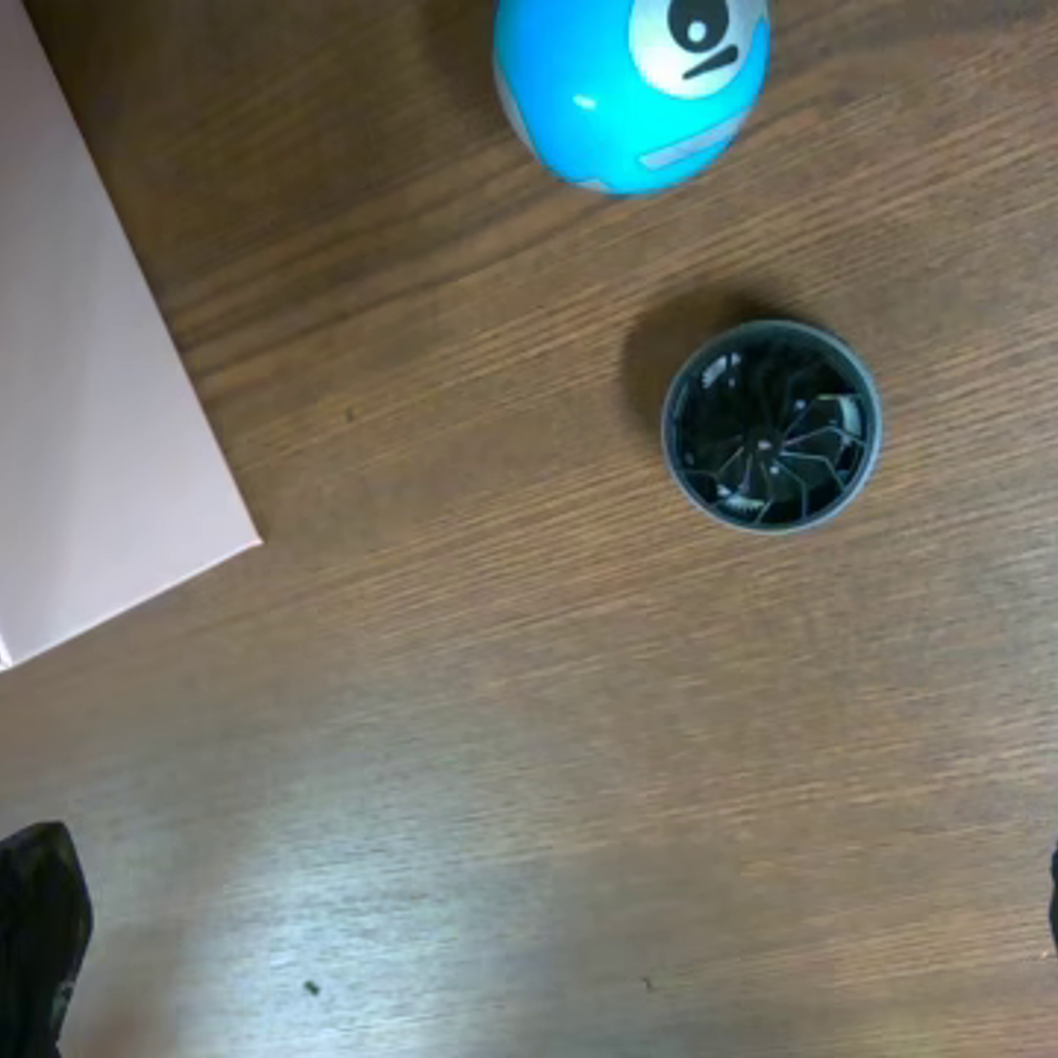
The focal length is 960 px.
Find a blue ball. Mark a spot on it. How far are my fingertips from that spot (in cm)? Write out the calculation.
Where the fingertips would meet: at (541, 875), depth ~ 9.5 cm
Blue ball: at (627, 74), depth ~ 19.1 cm
Forward = object depth - fingertip depth = 19.1 - 9.5 = 9.6 cm
Right of the fingertips ~ 1.7 cm
Down from the fingertips ~ -12.5 cm
Distance = sqrt(forward**2 + right**2 + down**2) = sqrt(9.6**2 + 1.7**2 + (-12.5)**2) = 15.9 cm
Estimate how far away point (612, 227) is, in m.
0.256
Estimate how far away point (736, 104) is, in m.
0.201
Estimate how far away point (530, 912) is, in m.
0.327
